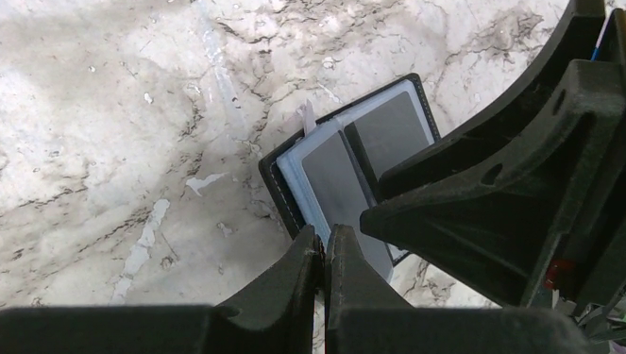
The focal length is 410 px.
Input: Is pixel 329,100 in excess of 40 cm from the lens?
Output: no
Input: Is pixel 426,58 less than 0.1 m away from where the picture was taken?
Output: no
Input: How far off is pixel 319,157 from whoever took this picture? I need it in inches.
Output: 7.8 in
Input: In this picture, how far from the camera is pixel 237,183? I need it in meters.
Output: 0.208 m
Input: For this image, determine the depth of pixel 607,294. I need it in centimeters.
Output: 13.1 cm
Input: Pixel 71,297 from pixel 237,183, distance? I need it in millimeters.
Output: 84 mm
